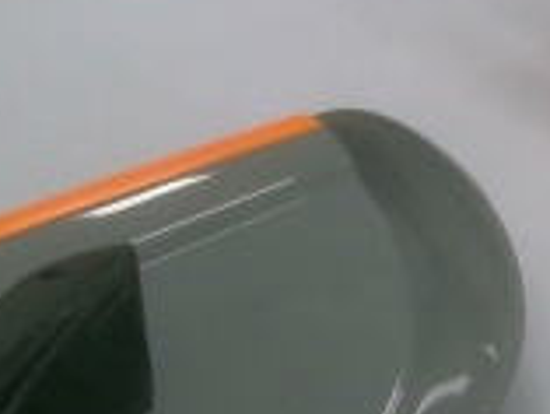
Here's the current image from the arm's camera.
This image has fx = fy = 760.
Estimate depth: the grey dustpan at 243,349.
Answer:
19.6cm
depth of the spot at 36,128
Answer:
27.2cm
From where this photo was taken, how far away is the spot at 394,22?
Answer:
33.3cm
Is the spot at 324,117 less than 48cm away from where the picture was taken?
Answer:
yes
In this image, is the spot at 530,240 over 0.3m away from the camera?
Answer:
no
